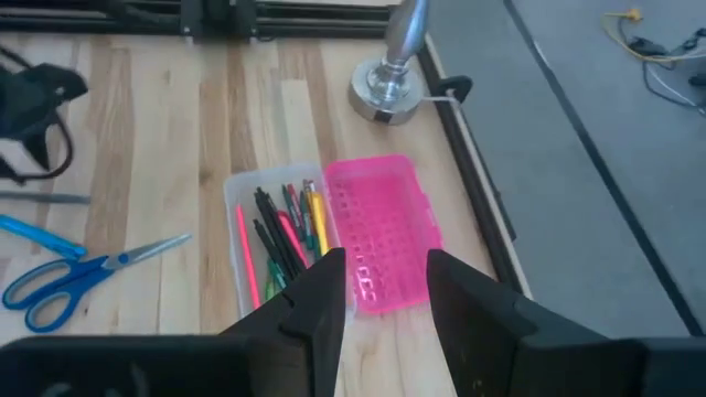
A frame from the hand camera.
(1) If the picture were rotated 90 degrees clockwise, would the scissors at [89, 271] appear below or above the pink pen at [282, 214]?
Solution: above
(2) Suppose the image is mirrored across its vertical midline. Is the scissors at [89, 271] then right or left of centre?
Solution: right
